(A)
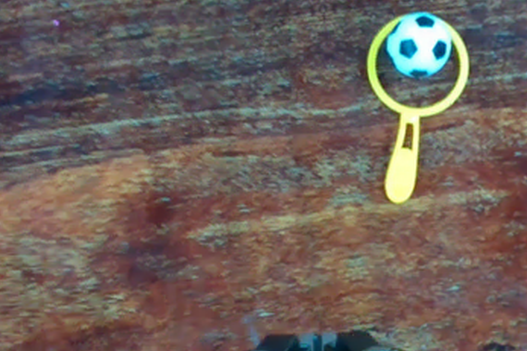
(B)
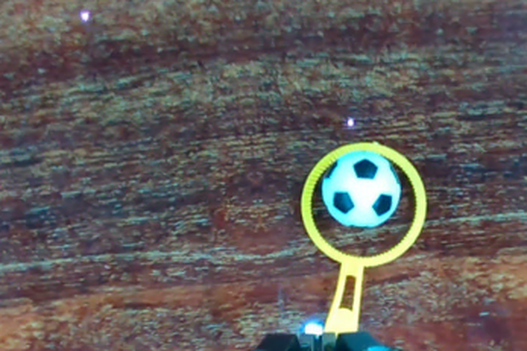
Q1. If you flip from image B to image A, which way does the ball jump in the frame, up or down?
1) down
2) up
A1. 2

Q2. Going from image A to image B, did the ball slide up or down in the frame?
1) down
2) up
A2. 1

